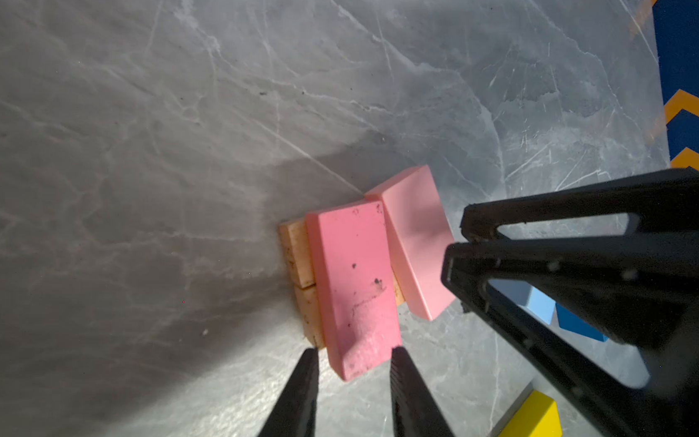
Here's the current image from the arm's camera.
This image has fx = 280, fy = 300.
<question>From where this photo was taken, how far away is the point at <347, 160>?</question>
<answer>about 0.139 meters</answer>
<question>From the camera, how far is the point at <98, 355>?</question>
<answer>about 0.097 meters</answer>
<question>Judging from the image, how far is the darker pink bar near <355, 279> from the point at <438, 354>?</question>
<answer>about 0.097 meters</answer>
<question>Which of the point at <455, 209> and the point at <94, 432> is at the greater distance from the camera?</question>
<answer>the point at <455, 209></answer>
